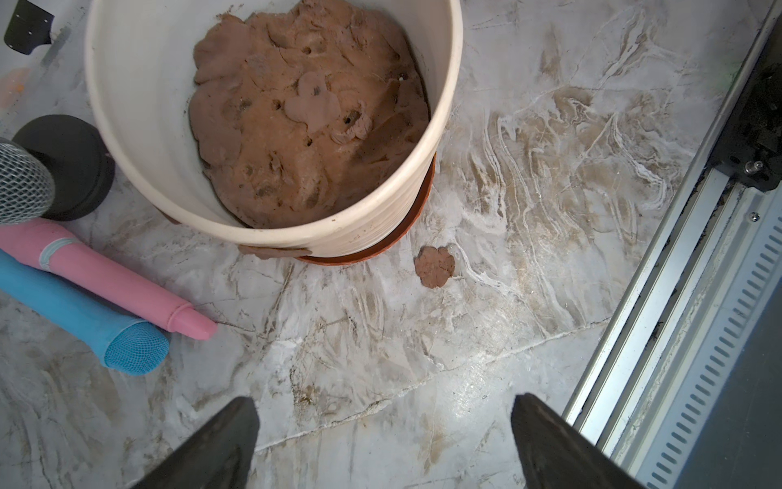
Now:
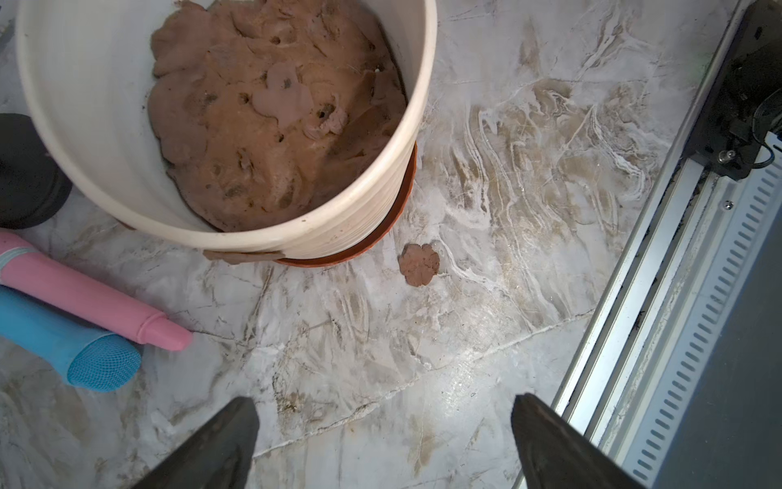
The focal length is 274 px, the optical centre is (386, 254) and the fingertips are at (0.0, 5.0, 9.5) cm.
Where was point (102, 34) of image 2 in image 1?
[153, 46]
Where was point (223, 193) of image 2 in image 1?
[254, 192]
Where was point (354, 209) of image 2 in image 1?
[379, 211]
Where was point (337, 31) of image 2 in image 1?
[365, 41]
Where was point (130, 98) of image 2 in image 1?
[173, 103]
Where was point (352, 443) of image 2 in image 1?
[364, 438]
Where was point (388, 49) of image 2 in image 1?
[413, 59]
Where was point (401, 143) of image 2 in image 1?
[426, 150]
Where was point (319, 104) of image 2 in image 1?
[346, 111]
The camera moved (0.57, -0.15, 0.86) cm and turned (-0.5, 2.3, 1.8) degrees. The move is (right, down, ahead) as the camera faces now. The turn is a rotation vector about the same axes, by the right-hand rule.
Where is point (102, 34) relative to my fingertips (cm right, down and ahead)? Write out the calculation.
In image 1: (153, 46)
Lens distortion: small
Without the rotation = (153, 46) rotated by (0.5, -2.3, -1.8) degrees = (125, 42)
Parallax in x = 125 − 102 = 23 px
Pixels from centre = 125 − 386 = -261 px
Depth = (focal length × move right − pixels from centre × move ahead) ÷ parallax = (274 × 0.57 − (-261) × 0.86) ÷ 23 = (156.18 − (-224.46)) ÷ 23 = 380.64 ÷ 23 = 16.5 cm
Right of the camera ≈ -17.0 cm
Down from the camera ≈ -12.4 cm
Offset = (right, down, depth) − fingertips = (-17.0, -12.4, 16.5) − (0.0, 5.0, 9.5) = (-17.0, -17.4, 7.0) cm
Between the fingers? no
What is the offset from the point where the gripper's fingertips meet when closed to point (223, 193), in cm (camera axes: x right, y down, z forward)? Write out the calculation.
In image 1: (254, 192)
Lens distortion: small
Without the rotation = (254, 192) rotated by (0.5, -2.3, -1.8) degrees = (238, 193)
Parallax in x = 238 − 223 = 15 px
Pixels from centre = 238 − 386 = -148 px
Depth = (focal length × move right − pixels from centre × move ahead) ÷ parallax = (274 × 0.57 − (-148) × 0.86) ÷ 15 = (156.18 − (-127.28)) ÷ 15 = 283.46 ÷ 15 = 18.9 cm
Right of the camera ≈ -11.2 cm
Down from the camera ≈ -3.9 cm
Offset = (right, down, depth) − fingertips = (-11.2, -3.9, 18.9) − (0.0, 5.0, 9.5) = (-11.2, -8.9, 9.4) cm
Between the fingers? no
